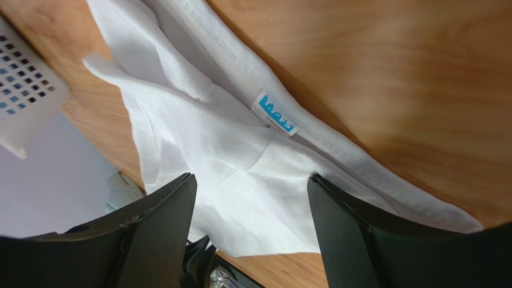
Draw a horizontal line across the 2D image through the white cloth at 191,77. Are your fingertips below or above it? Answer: Below
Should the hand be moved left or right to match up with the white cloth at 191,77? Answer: Left
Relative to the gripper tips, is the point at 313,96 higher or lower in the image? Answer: Higher
